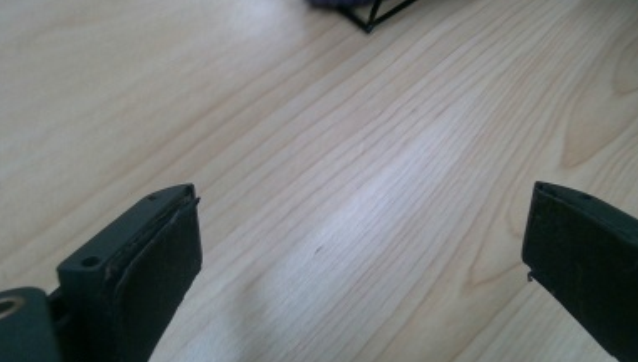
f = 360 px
**Question:** What is the depth value of the rack at (377, 14)? No need to be exact. Reply in plain English.
**Answer:** Looks like 20 cm.

**Question:** i need the depth for point (241, 180)
No need to be exact. Reply in plain English.
**Answer:** 15 cm from the camera.

**Question:** Tell me how far into the scene point (278, 287) sits, measured from the camera. No need to be exact. Reply in plain English.
**Answer:** Maybe 13 cm.

**Question:** which is nearer, point (273, 166) or point (67, 41)
Reply in plain English.
**Answer:** Pretty sure it's point (273, 166).

**Question:** Find the real distance, not the image one, between point (67, 41) and the rack at (377, 14). No need to be exact. Reply in plain English.
**Answer:** Straight line: 16 cm.

